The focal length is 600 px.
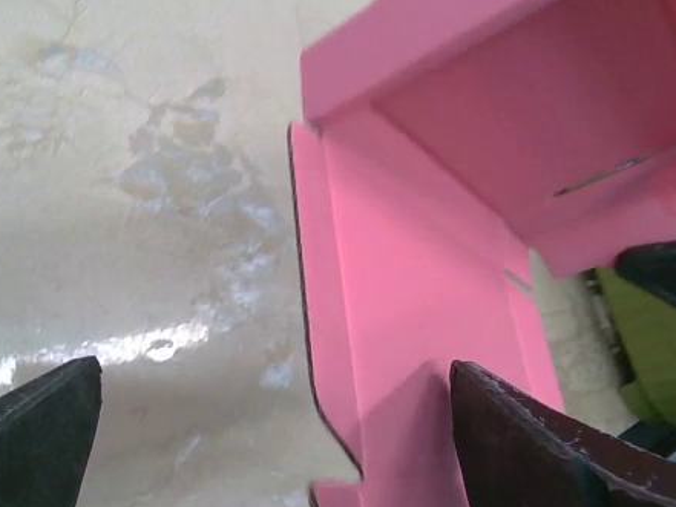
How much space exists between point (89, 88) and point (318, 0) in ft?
0.745

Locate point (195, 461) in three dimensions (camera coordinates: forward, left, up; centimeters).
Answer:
(29.6, 7.2, -10.6)

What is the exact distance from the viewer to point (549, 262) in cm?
26.9

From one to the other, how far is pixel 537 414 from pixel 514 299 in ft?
0.417

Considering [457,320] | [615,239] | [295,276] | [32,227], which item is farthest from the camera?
[295,276]

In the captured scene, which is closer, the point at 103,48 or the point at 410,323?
the point at 410,323

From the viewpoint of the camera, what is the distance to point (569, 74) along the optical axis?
16.7cm

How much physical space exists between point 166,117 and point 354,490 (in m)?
0.292

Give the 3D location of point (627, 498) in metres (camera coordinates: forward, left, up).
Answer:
(0.069, -0.033, -0.028)

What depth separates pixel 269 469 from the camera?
0.319 metres

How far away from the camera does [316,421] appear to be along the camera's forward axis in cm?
34.8

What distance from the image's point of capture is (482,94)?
172 mm

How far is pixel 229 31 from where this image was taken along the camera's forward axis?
1.363 ft

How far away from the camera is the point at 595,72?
6.59 inches

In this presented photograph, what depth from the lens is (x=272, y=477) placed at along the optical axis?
12.55 inches

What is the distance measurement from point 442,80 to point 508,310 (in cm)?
9.3

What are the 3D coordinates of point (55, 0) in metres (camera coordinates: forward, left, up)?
(0.339, 0.163, 0.146)

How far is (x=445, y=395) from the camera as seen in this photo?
159 mm

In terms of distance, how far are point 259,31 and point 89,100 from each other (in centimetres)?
15.2

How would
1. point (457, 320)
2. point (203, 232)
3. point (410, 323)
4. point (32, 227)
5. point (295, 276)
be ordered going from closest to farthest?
point (410, 323) → point (457, 320) → point (32, 227) → point (203, 232) → point (295, 276)

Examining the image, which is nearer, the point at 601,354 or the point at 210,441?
the point at 210,441

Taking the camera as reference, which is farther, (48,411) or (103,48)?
(103,48)
